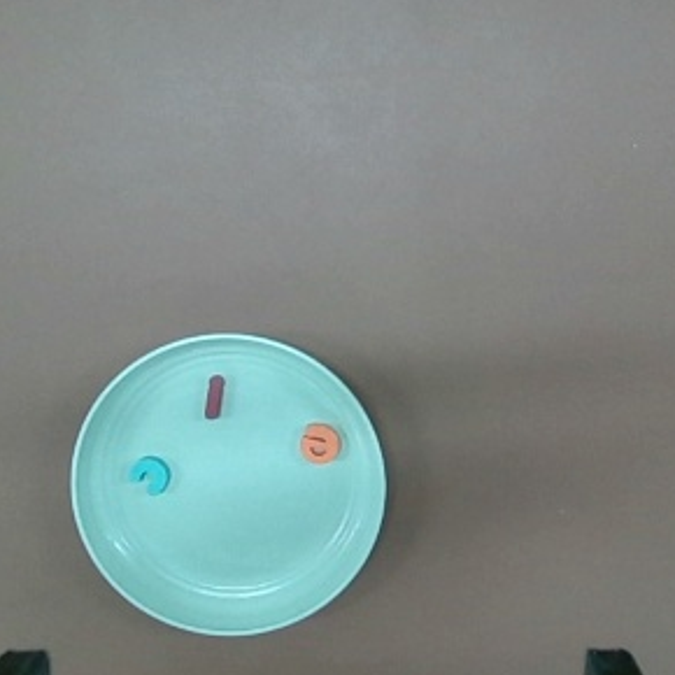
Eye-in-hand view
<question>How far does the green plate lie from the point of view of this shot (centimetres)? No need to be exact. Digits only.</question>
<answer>59</answer>
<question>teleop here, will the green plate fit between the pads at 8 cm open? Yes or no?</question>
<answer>No.</answer>
